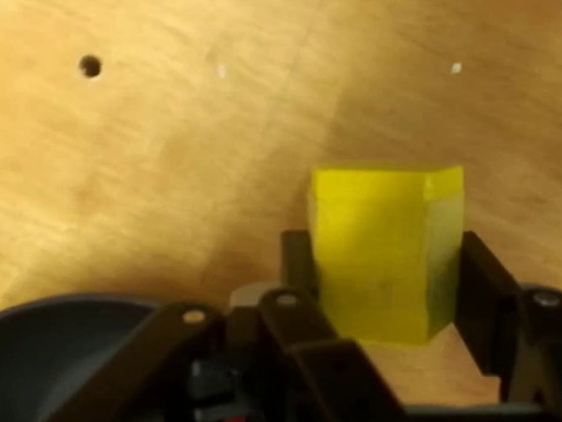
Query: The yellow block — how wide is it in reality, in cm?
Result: 3.7 centimetres
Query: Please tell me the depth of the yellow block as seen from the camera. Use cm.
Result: 15.0 centimetres
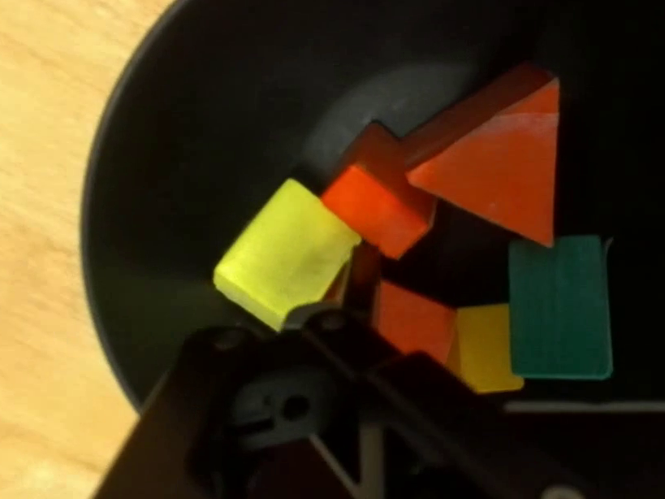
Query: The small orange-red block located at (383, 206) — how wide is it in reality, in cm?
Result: 2.9 centimetres
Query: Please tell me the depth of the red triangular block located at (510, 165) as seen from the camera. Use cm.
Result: 15.6 centimetres
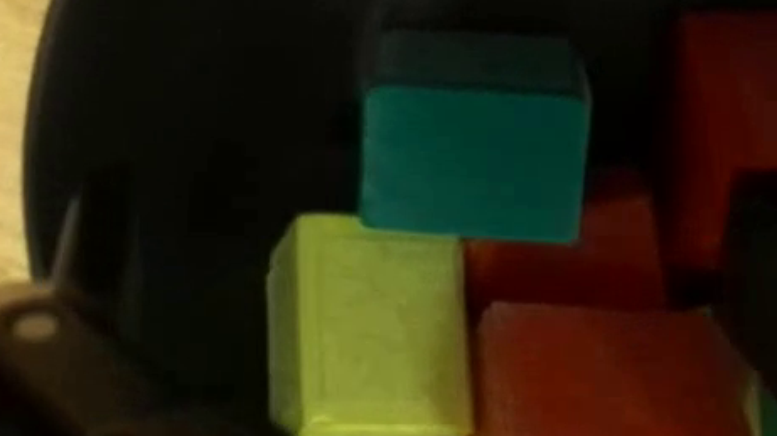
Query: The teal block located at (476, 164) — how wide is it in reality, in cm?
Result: 3.4 centimetres
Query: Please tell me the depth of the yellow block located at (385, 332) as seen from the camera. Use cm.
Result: 19.0 centimetres
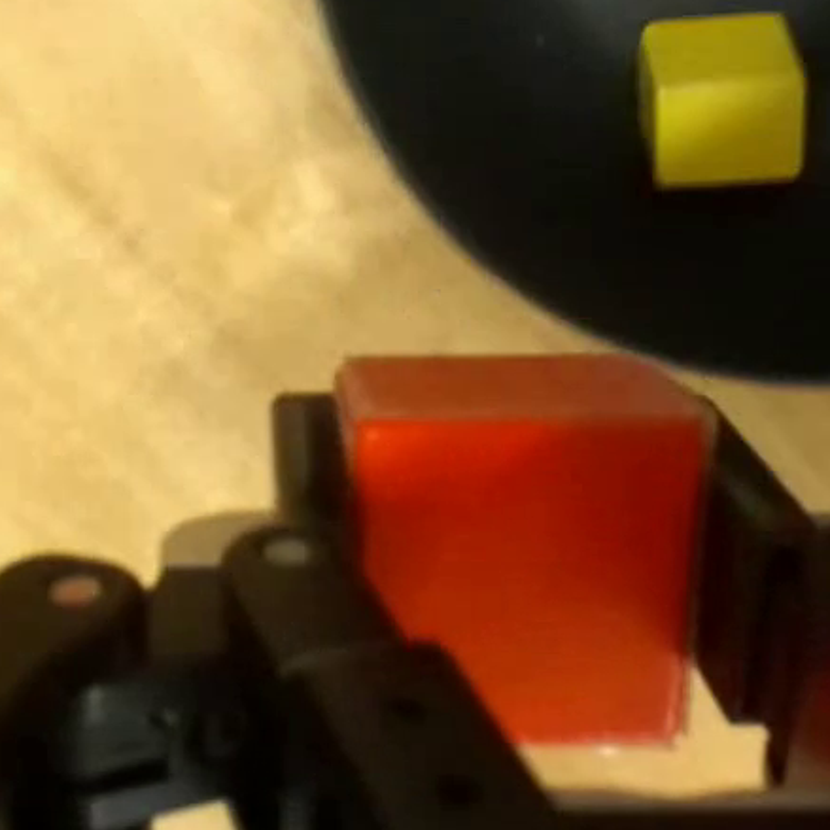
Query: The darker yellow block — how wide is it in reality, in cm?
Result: 3.0 centimetres
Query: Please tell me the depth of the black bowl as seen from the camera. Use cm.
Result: 27.4 centimetres
